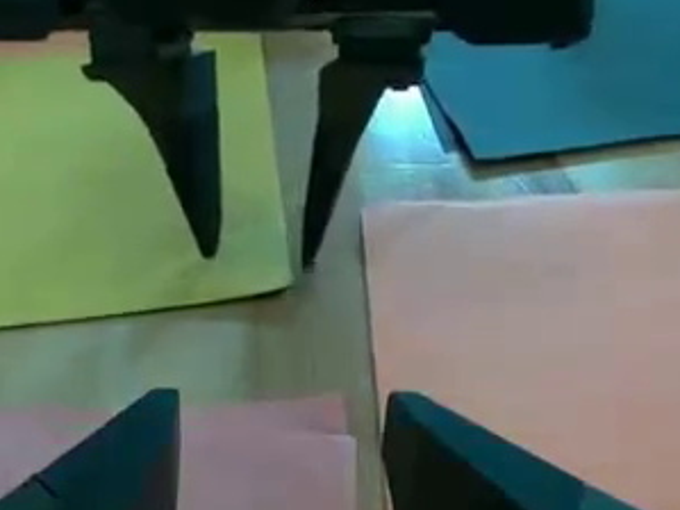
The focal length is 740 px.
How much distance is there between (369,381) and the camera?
232mm

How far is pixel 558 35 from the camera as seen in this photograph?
224mm

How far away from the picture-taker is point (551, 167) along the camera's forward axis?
0.317 m

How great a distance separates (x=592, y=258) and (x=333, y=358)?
0.100 metres

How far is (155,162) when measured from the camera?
1.089ft

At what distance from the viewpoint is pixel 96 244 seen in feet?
0.944

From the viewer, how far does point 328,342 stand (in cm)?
24.5

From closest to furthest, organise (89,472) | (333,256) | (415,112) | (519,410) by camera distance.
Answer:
(89,472) → (519,410) → (333,256) → (415,112)

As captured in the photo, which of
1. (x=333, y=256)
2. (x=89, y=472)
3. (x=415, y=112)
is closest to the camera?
(x=89, y=472)

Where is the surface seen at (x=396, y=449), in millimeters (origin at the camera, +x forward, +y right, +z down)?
(100, 7, 26)

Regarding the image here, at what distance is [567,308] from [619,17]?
0.218m

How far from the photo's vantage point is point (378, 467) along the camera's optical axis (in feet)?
0.682

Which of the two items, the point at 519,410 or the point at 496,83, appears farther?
the point at 496,83

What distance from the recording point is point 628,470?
207mm

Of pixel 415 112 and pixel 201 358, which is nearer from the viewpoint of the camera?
pixel 201 358

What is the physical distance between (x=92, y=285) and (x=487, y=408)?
0.485 ft

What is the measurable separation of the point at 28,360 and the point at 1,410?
2.2 cm

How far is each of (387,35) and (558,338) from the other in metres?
0.108

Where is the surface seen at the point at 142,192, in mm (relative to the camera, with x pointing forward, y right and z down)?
(315, -87, -27)

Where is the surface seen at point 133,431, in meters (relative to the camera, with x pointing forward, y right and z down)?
(0.084, -0.025, 0.021)

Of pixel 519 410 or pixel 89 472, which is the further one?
pixel 519 410

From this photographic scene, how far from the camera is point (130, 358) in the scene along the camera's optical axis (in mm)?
240
